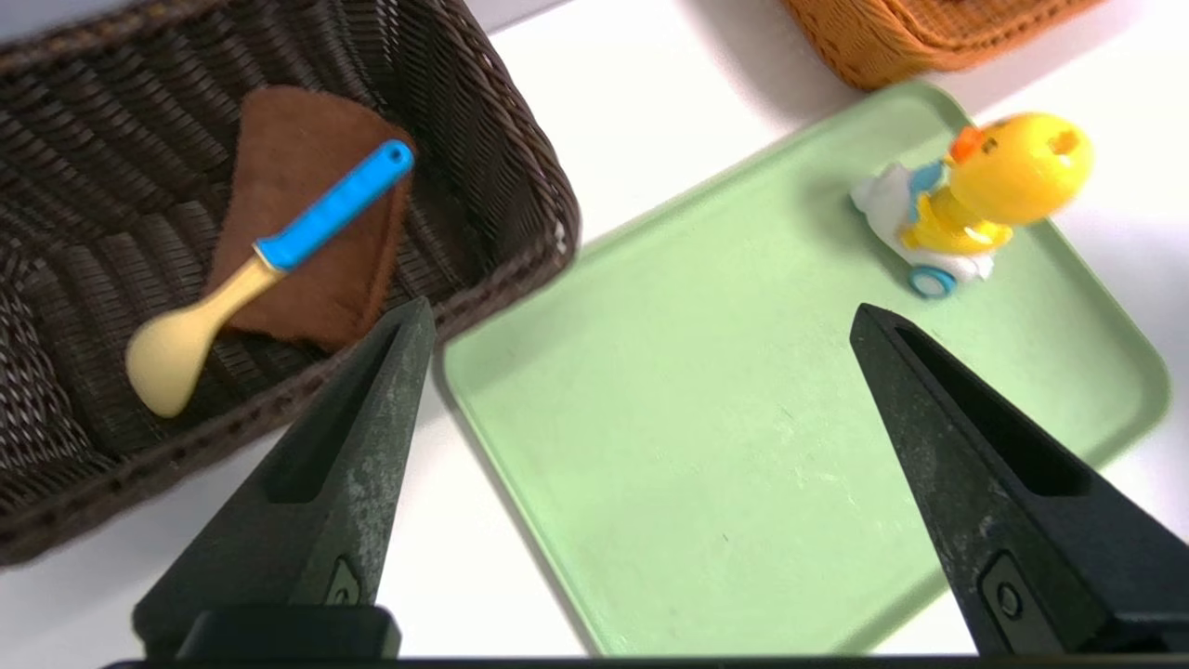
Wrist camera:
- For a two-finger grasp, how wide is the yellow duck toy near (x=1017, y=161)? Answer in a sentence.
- From the image, the width of the yellow duck toy near (x=1017, y=161) is estimated at 5.2 cm.
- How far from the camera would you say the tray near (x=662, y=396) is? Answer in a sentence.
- Relative to the camera, the tray near (x=662, y=396) sits at a depth of 34.6 cm.
